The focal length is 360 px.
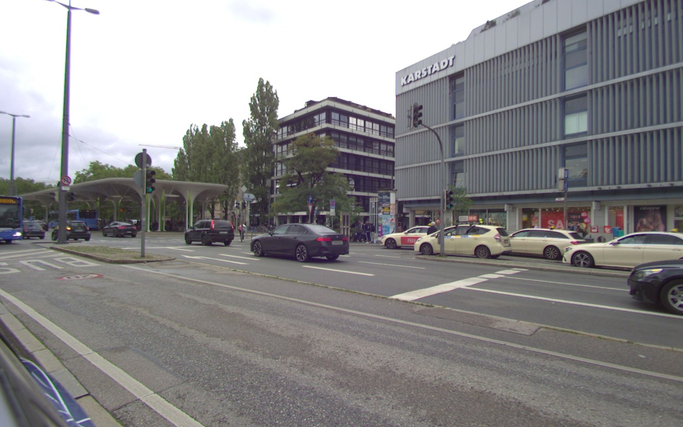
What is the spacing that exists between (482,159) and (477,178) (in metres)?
1.94

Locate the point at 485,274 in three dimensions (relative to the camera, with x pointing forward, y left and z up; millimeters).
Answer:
(10511, -4229, -1727)

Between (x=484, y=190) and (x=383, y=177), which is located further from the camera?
(x=383, y=177)

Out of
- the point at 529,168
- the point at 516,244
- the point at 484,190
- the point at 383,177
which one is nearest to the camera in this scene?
the point at 516,244

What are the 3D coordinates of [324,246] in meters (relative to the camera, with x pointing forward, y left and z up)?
(13.03, 0.65, -1.18)

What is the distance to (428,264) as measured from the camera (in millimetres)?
12861

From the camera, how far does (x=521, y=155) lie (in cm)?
3371

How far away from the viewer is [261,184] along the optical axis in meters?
67.0

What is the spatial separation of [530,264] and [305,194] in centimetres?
2015

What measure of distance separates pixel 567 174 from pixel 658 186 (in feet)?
23.7

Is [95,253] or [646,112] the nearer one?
[95,253]

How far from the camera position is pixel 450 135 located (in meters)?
40.0

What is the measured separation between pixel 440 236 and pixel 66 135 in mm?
22697

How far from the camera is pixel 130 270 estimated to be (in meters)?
9.80

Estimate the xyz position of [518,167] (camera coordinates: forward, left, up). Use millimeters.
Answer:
(33107, -16373, 4130)

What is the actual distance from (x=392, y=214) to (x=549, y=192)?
15341 millimetres

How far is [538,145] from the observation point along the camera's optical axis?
31.7m

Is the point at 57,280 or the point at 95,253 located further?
the point at 95,253

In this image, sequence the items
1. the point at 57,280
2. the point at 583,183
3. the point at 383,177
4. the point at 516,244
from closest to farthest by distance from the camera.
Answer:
the point at 57,280 < the point at 516,244 < the point at 583,183 < the point at 383,177

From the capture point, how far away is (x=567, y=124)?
1212 inches

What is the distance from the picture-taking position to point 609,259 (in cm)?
1275

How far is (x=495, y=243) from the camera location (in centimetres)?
1586

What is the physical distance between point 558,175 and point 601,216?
449cm
